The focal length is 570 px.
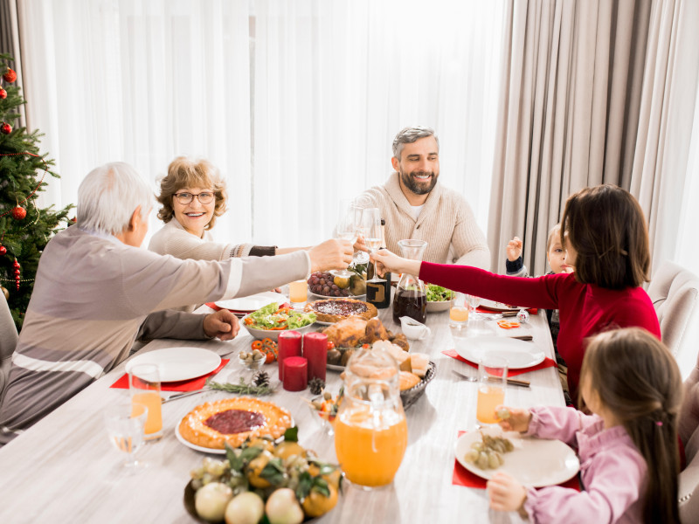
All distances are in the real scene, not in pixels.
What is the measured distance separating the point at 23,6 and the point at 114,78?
769 millimetres

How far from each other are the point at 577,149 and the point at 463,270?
1.93 m

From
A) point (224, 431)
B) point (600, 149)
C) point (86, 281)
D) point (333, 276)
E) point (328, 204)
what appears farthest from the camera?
point (328, 204)

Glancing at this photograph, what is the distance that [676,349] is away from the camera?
179 centimetres

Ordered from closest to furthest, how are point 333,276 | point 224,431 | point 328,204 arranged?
point 224,431, point 333,276, point 328,204

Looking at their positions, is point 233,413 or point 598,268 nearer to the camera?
point 233,413

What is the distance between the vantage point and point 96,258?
1548 millimetres

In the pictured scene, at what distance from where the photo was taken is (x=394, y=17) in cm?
383

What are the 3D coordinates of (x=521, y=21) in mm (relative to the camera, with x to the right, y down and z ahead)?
(1047, -1467, 3457)

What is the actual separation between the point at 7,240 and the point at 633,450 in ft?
10.8

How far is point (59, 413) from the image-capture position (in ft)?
4.30

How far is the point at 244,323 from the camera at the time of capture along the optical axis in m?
1.81

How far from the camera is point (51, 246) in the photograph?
1.65m

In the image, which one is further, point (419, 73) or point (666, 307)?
point (419, 73)

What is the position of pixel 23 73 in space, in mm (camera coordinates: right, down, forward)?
(-2470, -1425, 4293)

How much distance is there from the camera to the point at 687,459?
50.0 inches

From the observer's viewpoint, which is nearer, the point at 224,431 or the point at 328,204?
the point at 224,431

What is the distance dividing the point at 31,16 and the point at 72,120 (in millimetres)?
780

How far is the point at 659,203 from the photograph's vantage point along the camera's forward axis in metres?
2.96

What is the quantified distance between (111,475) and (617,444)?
94cm

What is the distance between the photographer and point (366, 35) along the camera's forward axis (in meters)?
3.90

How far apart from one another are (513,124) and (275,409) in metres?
2.86

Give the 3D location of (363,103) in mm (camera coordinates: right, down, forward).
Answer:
(96, -1118, 4000)
